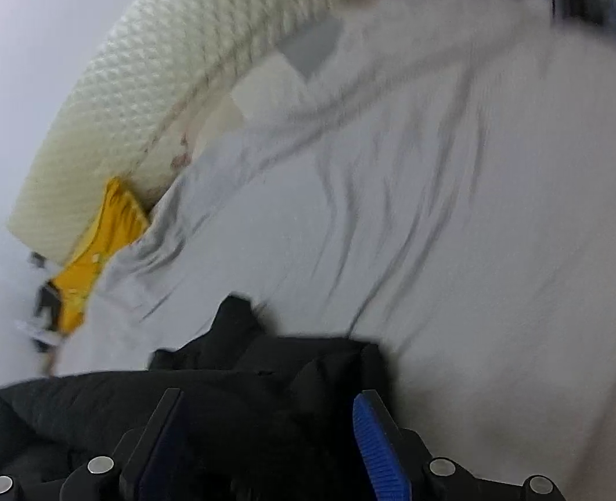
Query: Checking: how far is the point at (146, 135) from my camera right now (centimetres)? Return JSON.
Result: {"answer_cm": 107.6}
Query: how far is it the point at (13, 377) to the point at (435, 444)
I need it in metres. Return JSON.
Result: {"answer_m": 1.826}
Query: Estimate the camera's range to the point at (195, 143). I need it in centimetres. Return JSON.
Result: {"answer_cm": 92.6}
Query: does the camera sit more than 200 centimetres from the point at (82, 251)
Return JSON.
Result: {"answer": false}
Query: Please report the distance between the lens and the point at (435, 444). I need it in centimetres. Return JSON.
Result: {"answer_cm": 23.7}
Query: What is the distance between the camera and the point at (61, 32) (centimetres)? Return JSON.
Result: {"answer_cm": 81.1}
